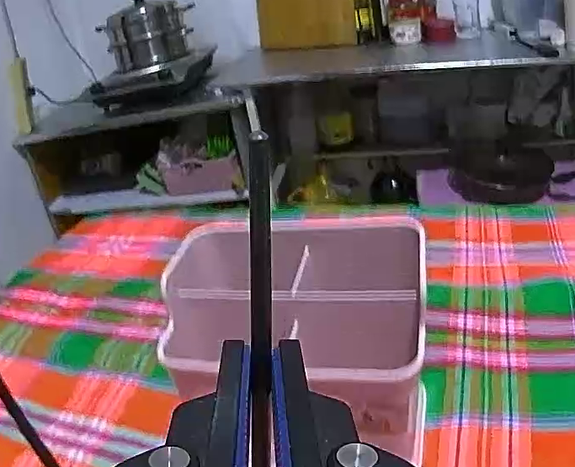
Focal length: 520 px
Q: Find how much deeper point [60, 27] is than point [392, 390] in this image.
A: 1.33 m
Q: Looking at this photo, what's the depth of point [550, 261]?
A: 0.47 m
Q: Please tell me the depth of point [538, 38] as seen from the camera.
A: 1.25 m
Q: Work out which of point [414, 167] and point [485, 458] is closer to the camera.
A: point [485, 458]
